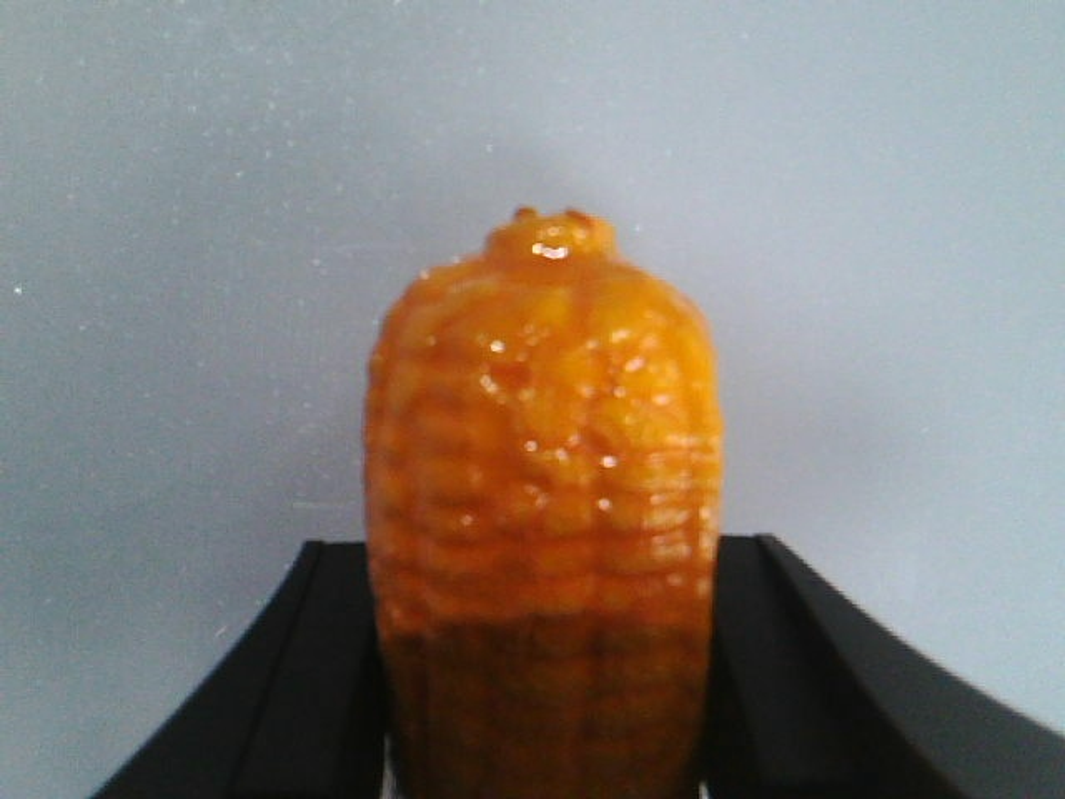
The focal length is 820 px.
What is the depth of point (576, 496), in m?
0.081
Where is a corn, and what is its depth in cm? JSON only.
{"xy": [544, 415], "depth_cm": 8.0}
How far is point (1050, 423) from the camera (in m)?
0.135
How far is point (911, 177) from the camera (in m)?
0.128
